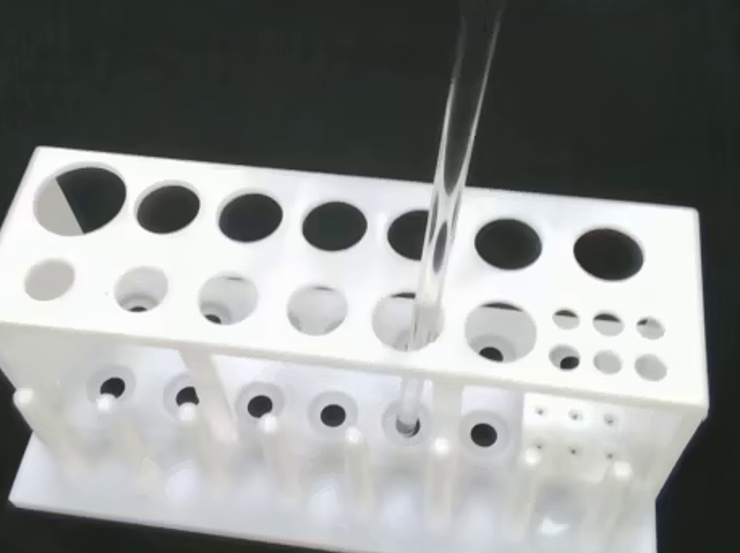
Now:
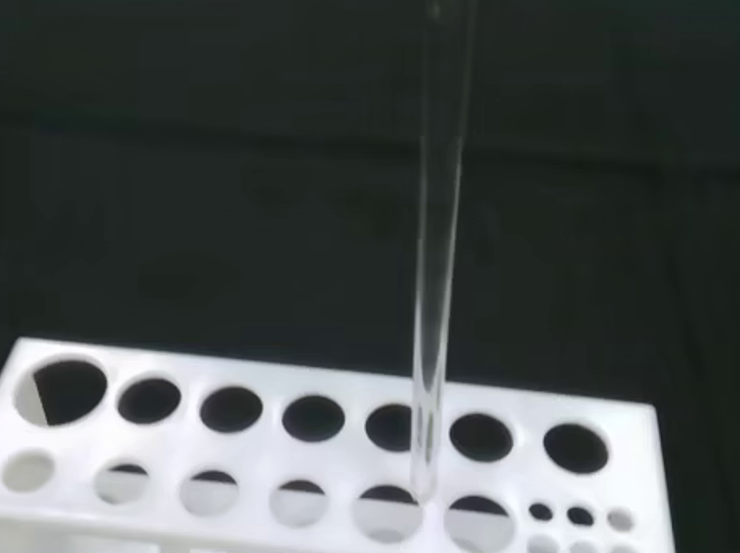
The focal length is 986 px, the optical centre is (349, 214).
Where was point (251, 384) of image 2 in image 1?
[272, 191]
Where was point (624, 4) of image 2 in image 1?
out of view
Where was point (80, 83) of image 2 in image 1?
out of view
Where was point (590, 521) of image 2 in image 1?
[618, 328]
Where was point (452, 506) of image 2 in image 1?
[473, 314]
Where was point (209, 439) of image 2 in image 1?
[228, 247]
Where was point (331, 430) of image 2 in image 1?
[352, 239]
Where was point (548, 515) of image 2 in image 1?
[574, 321]
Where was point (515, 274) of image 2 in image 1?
[565, 64]
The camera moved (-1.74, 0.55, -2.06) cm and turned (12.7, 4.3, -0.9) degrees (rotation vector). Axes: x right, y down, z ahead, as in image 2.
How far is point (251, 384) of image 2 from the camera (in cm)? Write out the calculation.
Same point in image 1: (272, 191)
Lens distortion: small
Without the rotation = (272, 191) rotated by (-12.7, -4.3, 0.9) degrees = (193, 411)
Disparity in x = 193 − 251 = -58 px
Pixels from centre = 193 − 349 = -156 px
Depth = (focal length × move right − pixels from centre × move ahead) / disparity = (986 × (-1.74) − (-156) × (-2.06)) / (-58) = (-1715.64 − 321.36) / (-58) = -2037 / (-58) = 35.1 cm
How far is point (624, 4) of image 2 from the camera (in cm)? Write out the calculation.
Same point in image 1: out of view, so can't triangulate
Depth ≈ 71.4 cm
